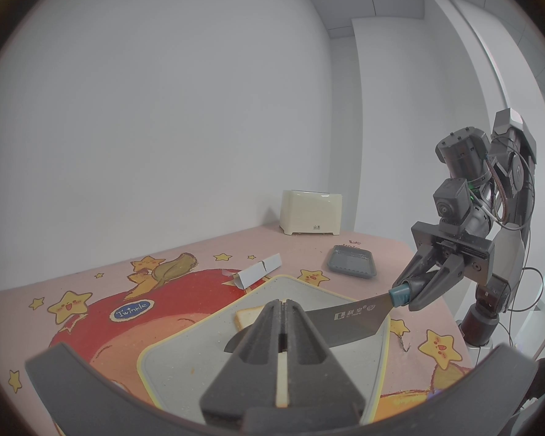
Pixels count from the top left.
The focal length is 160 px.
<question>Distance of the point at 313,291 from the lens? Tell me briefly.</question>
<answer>24.6 cm or so.</answer>
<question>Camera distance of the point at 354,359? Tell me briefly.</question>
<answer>Approximately 11.8 cm.</answer>
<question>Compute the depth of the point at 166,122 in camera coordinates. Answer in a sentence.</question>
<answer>The depth is 31.0 cm.</answer>
